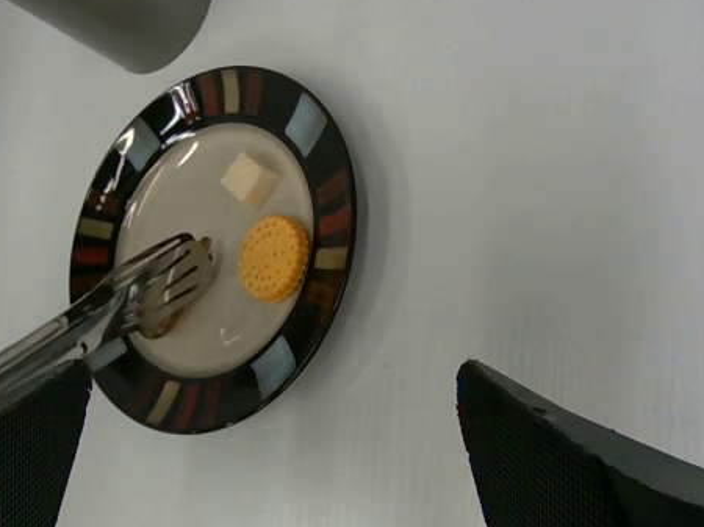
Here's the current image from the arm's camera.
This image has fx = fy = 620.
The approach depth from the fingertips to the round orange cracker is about 0.15 m.
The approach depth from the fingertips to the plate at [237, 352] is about 0.11 m.
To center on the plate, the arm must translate left.
